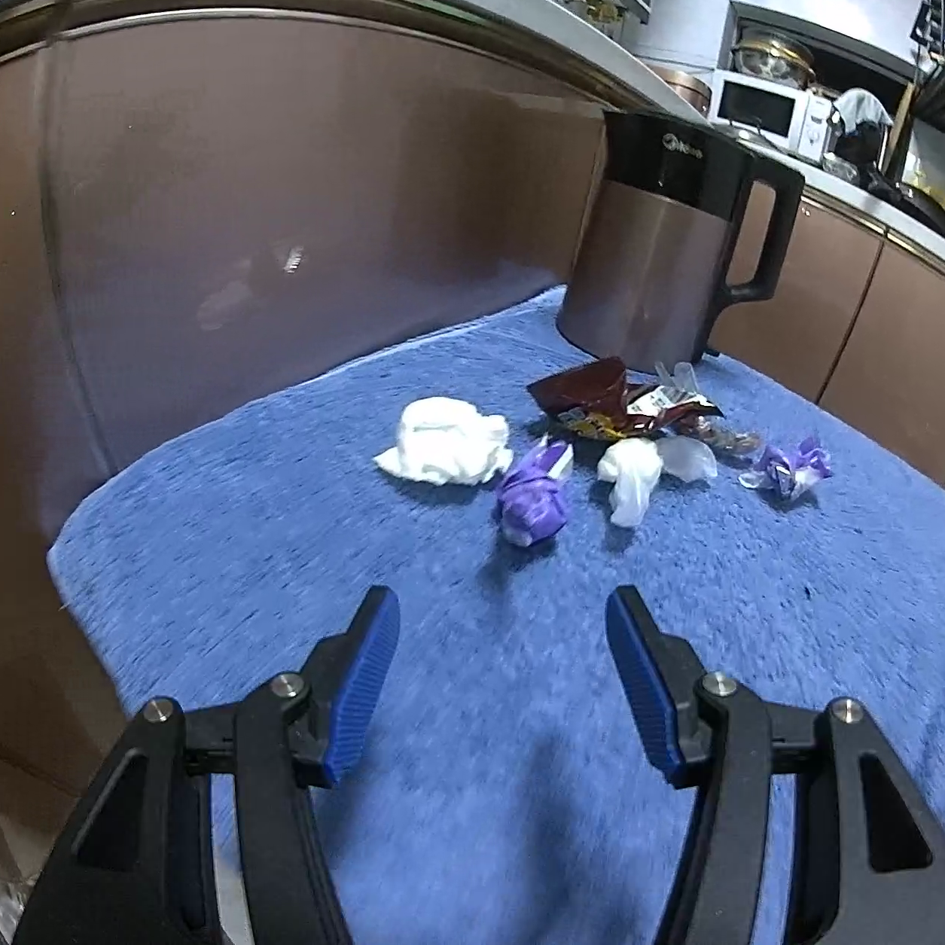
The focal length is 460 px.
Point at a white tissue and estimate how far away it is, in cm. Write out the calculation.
Location: (444, 440)
Endpoints: (397, 433), (512, 453)
Size in pixels = sqrt((512 - 397)**2 + (453 - 433)**2) = 117 px
Physical size ~ 6.4 cm
Depth = focal length * physical size / size in pixels = 460 * 6.4 / 117 = 25.2 cm
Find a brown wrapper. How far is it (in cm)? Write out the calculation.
Location: (591, 396)
Endpoints: (618, 357), (630, 437)
Size in pixels = sqrt((630 - 618)**2 + (437 - 357)**2) = 81 px
Physical size ~ 4.7 cm
Depth = focal length * physical size / size in pixels = 460 * 4.7 / 81 = 26.7 cm
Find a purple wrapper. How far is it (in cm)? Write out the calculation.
Location: (532, 511)
Endpoints: (495, 492), (562, 494)
Size in pixels = sqrt((562 - 495)**2 + (494 - 492)**2) = 67 px
Physical size ~ 3.2 cm
Depth = focal length * physical size / size in pixels = 460 * 3.2 / 67 = 22.0 cm
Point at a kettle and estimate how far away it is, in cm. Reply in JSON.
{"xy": [645, 297], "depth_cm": 37.6}
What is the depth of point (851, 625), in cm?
20.8
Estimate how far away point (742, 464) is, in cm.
31.8
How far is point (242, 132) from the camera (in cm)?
17.5
